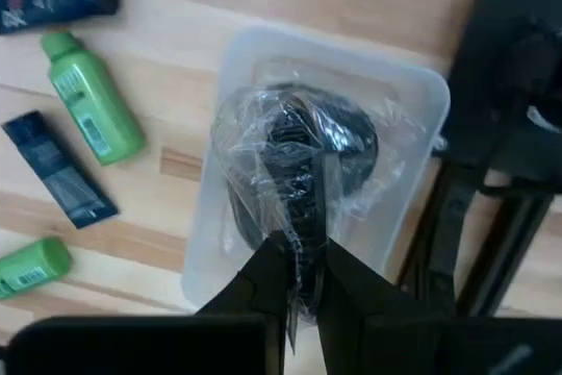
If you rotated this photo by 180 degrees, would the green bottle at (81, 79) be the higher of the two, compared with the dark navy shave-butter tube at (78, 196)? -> No
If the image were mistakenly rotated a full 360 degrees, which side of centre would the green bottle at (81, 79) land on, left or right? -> Left
